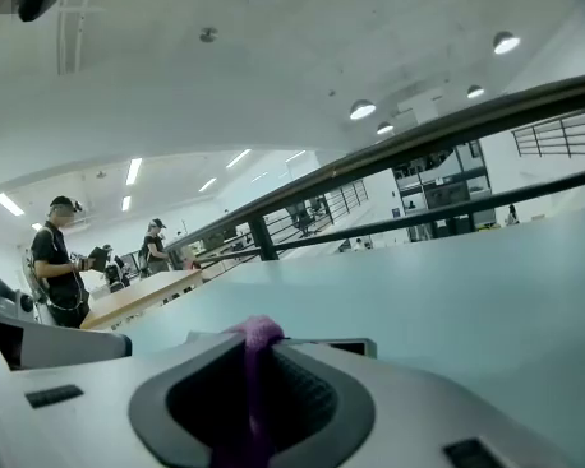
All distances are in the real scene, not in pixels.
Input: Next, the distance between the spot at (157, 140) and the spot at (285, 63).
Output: I'd say 2.58 m.
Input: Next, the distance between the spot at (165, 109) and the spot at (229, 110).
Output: I'd say 1.03 m.
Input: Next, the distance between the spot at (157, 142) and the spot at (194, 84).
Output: I'd say 1.08 m.
